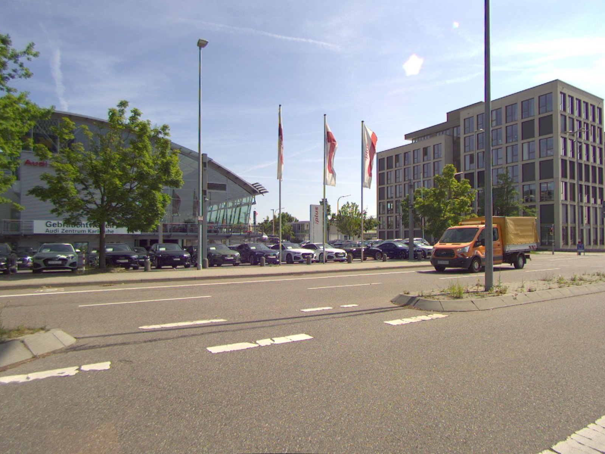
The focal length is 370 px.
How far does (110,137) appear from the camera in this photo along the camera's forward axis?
49.3 ft

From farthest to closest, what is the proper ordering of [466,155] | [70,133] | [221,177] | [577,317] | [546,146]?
[466,155], [546,146], [221,177], [70,133], [577,317]

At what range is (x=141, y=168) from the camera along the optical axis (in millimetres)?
14954

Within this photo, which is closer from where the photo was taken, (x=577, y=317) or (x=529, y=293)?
(x=577, y=317)

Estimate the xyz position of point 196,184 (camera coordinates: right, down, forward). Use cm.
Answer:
(-489, -187, 1697)

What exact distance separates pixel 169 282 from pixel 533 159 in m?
69.1

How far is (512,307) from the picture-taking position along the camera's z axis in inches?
295

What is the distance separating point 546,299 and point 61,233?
110 ft

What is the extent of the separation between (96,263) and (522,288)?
16.0 metres

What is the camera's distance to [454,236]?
1975cm

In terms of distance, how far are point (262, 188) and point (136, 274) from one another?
90.2 ft

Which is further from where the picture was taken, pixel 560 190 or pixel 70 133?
pixel 560 190

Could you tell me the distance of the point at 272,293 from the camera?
30.1 feet

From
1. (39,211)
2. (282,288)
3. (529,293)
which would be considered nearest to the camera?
(529,293)

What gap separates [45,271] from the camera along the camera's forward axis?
15.2m

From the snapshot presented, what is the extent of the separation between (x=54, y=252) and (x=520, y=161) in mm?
71244

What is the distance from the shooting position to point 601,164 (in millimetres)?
81405

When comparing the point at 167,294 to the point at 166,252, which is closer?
the point at 167,294

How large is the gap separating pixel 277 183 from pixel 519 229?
41.8 ft

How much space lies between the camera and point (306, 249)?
24.1m

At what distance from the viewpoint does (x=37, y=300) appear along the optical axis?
825 cm

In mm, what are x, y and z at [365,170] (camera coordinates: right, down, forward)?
(4085, -3592, 24748)

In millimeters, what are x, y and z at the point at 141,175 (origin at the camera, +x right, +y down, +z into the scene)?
(-6679, -2051, 15153)
